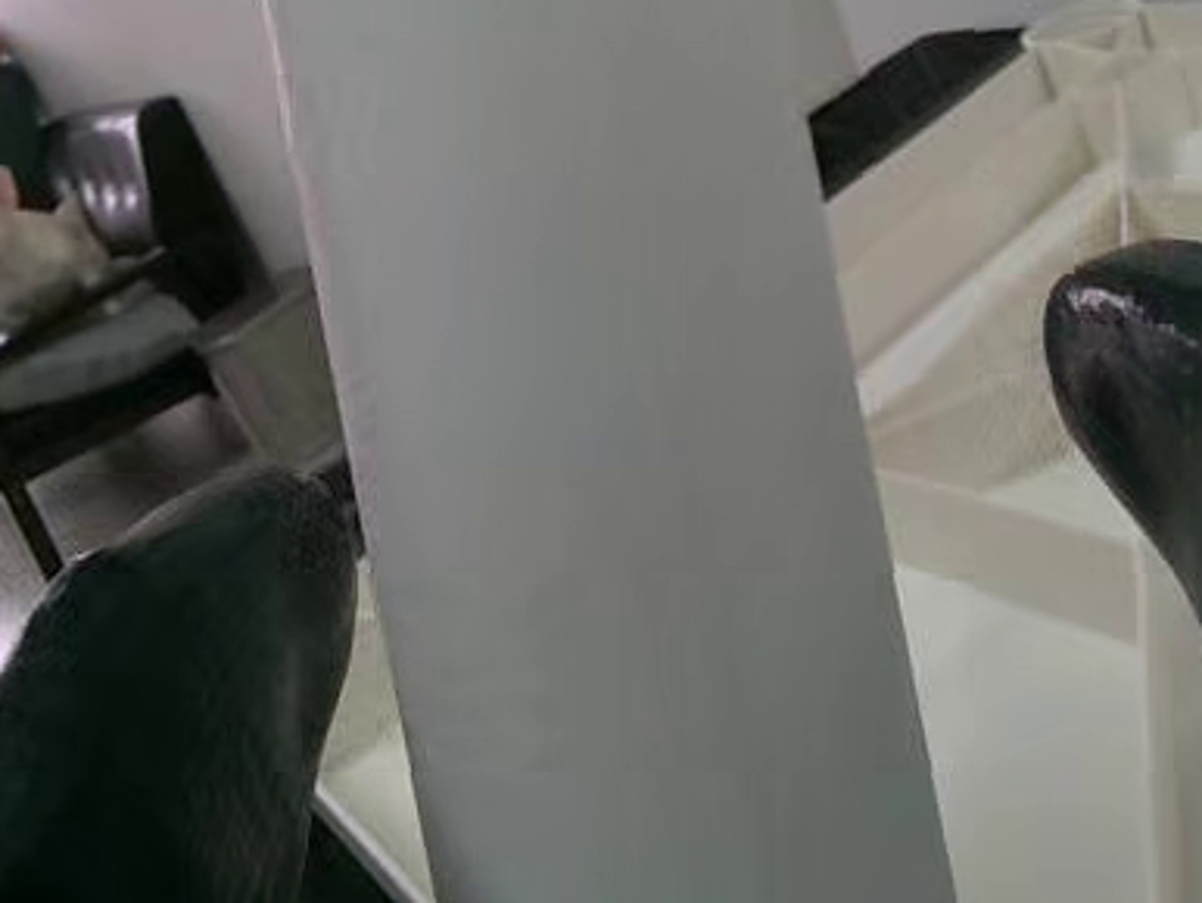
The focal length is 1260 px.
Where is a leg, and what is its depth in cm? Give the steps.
Position in the image: (577, 356)
Edge pixels: (338, 370), (831, 278)
Span in the image = √((831 − 338)² + (370 − 278)²) = 502 px
Physical span ≈ 3.6 cm
Distance = focal length × physical span / span in the image = 1260 × 3.6 / 502 = 9.0 cm
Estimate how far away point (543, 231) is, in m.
0.08
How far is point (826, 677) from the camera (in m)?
0.08
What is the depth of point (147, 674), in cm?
7.0
